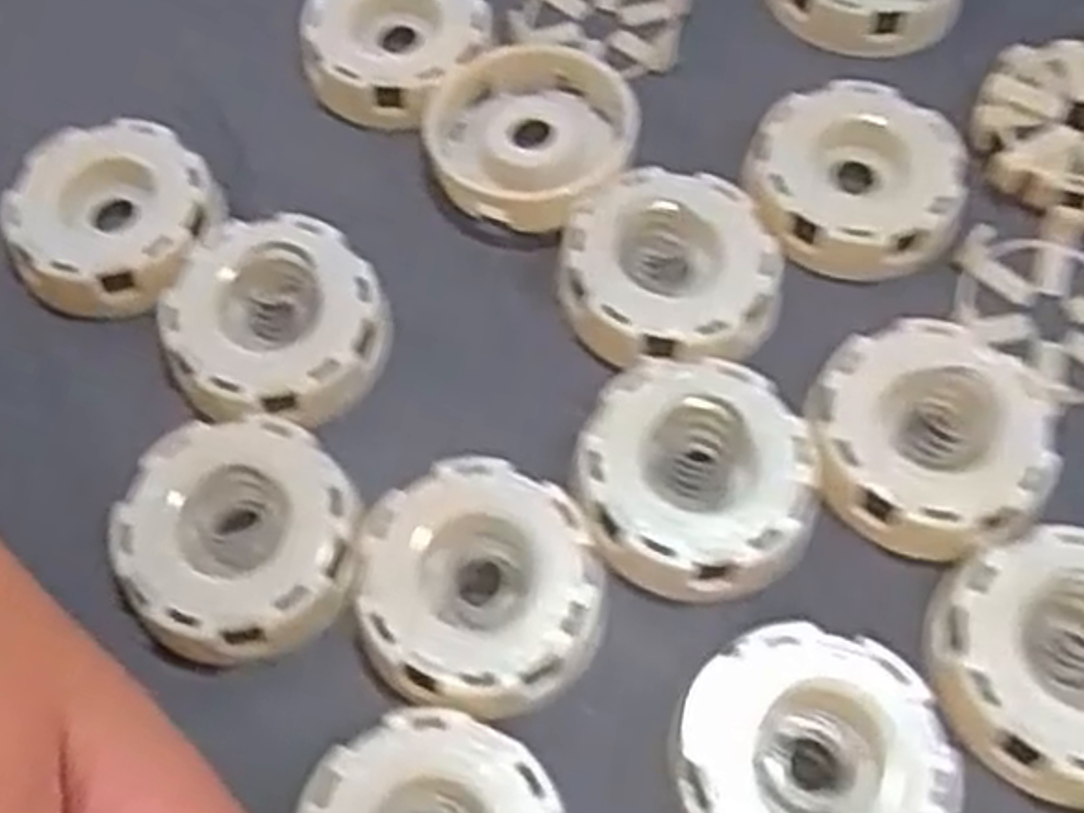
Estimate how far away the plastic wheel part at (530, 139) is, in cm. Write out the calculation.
Edges: (420, 136), (639, 136)
Real size ≈ 7.3 cm
Size in pixels = 639 - 420 = 219 px
Focal length ≈ 1280 px
Distance from the camera = focal length * real size / size in pixels = 1280 * 7.3 / 219 = 42.7 cm
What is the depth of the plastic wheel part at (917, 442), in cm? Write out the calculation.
Edges: (809, 437), (1055, 437)
Real size ≈ 7.0 cm
Size in pixels = 1055 - 809 = 246 px
Distance from the camera = focal length * real size / size in pixels = 1280 * 7.0 / 246 = 36.4 cm
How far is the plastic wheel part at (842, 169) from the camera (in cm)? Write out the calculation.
Edges: (743, 182), (966, 182)
Real size ≈ 7.2 cm
Size in pixels = 966 - 743 = 223 px
Distance from the camera = focal length * real size / size in pixels = 1280 * 7.2 / 223 = 41.3 cm
